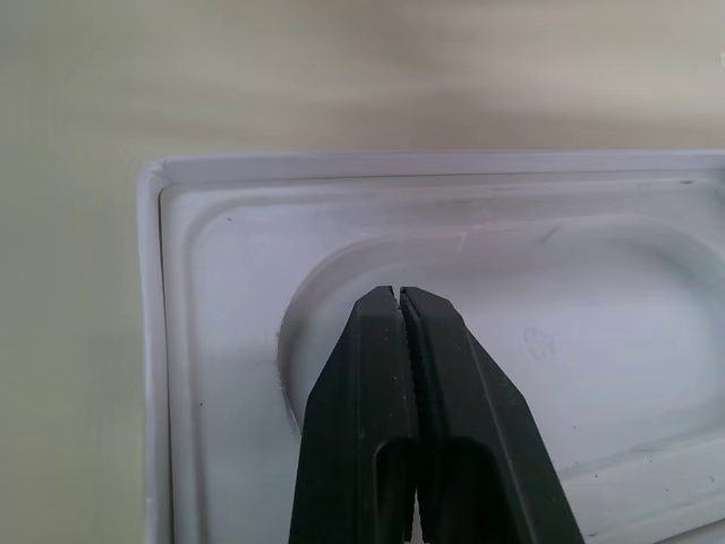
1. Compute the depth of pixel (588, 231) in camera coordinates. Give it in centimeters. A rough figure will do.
Its depth is about 13cm.
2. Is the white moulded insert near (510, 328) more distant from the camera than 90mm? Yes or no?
Yes.
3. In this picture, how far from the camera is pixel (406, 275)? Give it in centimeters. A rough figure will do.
Close to 11cm.
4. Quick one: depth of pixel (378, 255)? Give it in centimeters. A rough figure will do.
Approximately 11cm.
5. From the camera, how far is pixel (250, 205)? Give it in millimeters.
The depth is 110mm.
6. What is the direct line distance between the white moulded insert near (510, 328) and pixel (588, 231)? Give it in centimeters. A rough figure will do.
Around 4cm.
